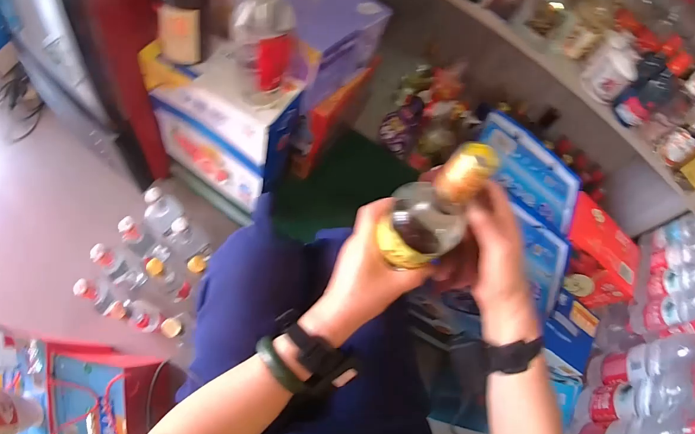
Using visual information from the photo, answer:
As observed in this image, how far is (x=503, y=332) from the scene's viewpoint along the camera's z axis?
0.338 meters

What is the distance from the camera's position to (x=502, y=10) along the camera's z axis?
0.488 m

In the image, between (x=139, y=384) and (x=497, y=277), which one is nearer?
(x=497, y=277)

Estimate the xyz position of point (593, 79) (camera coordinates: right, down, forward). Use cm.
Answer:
(41.6, -21.7, 47.8)

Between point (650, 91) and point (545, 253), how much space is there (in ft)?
1.114

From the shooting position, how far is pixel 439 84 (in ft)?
2.814

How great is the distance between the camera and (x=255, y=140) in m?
0.511

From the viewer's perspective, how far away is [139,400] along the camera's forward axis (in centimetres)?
44.3

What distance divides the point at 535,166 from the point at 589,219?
146 mm

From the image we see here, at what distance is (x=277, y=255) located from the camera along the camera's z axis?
1.442 ft

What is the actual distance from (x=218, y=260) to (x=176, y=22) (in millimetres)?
323

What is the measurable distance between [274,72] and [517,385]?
18.28 inches

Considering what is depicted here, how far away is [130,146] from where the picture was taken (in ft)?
2.099

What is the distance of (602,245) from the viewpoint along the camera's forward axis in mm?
547

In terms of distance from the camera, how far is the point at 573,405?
0.607 metres

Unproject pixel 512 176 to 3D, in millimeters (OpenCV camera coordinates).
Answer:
(285, -64, 581)

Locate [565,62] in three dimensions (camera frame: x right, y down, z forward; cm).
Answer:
(38.4, -25.9, 51.2)

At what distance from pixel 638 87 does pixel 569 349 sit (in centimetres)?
50.3

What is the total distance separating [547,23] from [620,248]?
431 mm
